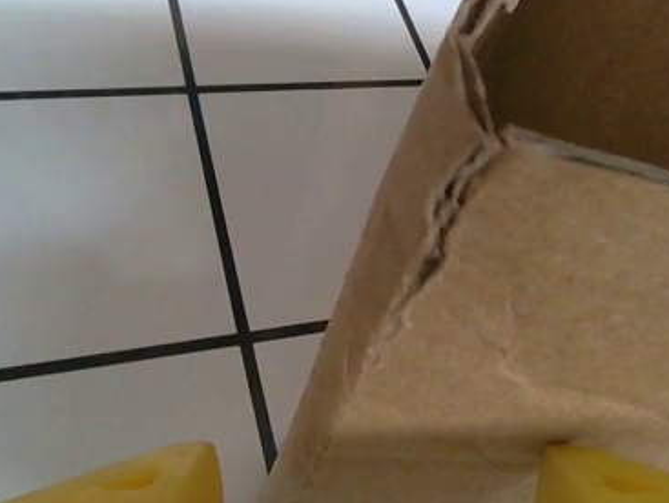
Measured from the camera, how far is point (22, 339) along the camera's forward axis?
0.202 metres

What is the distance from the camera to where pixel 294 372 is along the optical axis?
0.215 metres

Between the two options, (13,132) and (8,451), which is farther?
(13,132)

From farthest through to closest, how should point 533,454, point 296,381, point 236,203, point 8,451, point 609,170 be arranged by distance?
point 236,203
point 296,381
point 8,451
point 533,454
point 609,170

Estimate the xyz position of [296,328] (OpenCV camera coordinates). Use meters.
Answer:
(-0.011, 0.023, 0.222)

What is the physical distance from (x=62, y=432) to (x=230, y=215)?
0.083 meters

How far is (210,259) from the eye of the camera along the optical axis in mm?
228

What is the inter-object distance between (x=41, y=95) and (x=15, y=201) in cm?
4.4

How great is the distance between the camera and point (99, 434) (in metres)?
0.194

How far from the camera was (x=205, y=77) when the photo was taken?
26.8 cm

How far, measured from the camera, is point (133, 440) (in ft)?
0.640

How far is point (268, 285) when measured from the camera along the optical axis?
228 millimetres

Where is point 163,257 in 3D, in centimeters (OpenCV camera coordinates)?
(-5.2, 0.2, 22.5)

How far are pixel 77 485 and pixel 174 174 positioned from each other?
0.563 ft

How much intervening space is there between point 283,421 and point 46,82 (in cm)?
14.3

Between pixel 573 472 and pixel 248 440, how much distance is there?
13.3 centimetres

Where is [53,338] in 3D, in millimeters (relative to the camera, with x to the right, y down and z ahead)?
(-78, 24, 205)

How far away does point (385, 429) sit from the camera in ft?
0.282

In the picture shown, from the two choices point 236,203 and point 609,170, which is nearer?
point 609,170

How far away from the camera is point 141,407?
200 mm

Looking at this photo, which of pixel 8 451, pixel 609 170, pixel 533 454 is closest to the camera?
pixel 609 170
